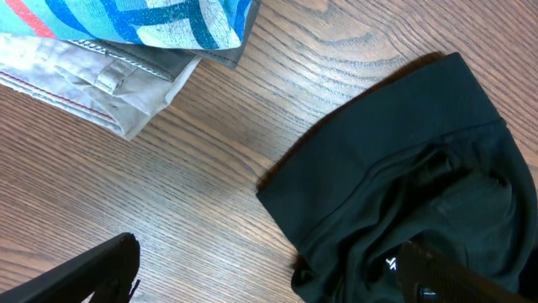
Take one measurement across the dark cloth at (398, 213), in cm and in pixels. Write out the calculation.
Real size ≈ 18.2 cm
Edge pixels: (305, 260), (520, 154)
Size in the image = √((520 - 305)² + (260 - 154)²) = 240 px
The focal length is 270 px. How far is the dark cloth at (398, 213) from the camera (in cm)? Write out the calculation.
Depth = focal length × real size / size in the image = 270 × 18.2 / 240 = 20.5 cm
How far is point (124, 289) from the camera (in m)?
0.087
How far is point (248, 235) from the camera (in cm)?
23.5
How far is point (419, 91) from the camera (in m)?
0.203
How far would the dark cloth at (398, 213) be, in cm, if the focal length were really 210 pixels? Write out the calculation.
Depth = focal length × real size / size in the image = 210 × 18.2 / 240 = 15.9 cm
